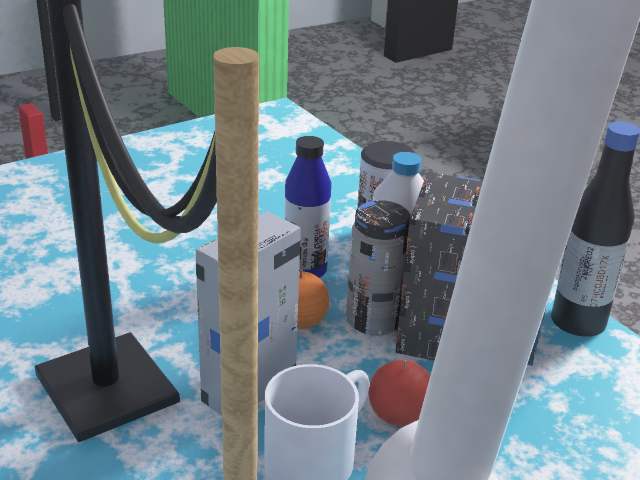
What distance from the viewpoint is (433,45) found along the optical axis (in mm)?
3592

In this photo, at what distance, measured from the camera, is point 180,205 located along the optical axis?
23.79 inches

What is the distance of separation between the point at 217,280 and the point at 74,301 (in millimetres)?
288

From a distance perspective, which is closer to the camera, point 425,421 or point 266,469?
point 425,421

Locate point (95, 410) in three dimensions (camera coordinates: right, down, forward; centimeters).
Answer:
(-20.5, 15.6, 85.2)

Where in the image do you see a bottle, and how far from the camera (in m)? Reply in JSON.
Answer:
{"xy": [598, 239], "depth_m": 0.932}

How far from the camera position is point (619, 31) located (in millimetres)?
475

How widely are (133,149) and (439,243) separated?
1.942 feet

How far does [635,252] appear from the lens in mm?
2473

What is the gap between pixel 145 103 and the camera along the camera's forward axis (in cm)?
313.6

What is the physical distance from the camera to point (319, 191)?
100.5 centimetres

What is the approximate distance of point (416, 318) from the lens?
3.053ft

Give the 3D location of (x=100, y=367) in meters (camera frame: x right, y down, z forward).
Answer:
(-0.204, 0.118, 0.867)

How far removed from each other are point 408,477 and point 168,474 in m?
0.263

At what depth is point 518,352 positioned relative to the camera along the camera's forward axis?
1.862 ft

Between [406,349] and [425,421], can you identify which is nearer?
[425,421]

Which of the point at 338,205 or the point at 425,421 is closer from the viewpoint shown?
the point at 425,421

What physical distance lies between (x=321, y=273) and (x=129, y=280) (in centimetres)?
21.7
